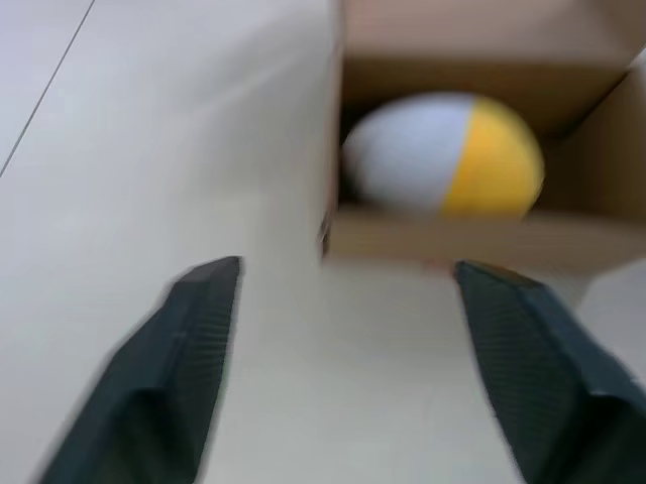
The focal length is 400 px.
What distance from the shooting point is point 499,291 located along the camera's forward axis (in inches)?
3.09

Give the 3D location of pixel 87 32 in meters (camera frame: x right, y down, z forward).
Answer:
(-0.176, -0.158, 0.293)

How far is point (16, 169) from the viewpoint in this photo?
256 millimetres

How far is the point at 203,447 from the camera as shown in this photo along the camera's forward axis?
71 millimetres

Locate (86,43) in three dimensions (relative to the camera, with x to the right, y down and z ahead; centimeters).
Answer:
(-17.4, -14.7, 28.9)

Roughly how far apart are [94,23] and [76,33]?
0.050 ft

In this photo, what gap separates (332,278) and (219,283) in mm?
118

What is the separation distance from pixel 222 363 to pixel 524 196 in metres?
0.168

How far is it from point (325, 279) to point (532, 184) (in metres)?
0.111

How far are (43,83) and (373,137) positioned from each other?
0.817 ft

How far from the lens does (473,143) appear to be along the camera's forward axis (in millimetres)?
180

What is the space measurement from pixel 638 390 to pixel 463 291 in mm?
41

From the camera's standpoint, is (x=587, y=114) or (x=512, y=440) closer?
(x=512, y=440)

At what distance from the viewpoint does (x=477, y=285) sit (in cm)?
8.9

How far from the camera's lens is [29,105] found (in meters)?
0.274

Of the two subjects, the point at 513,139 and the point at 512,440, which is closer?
the point at 512,440

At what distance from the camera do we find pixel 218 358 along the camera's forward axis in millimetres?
77

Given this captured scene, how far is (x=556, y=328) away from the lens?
0.210ft

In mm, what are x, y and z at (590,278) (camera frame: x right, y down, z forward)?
(134, 18, 197)

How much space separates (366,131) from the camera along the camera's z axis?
194 mm

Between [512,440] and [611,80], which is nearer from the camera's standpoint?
[512,440]
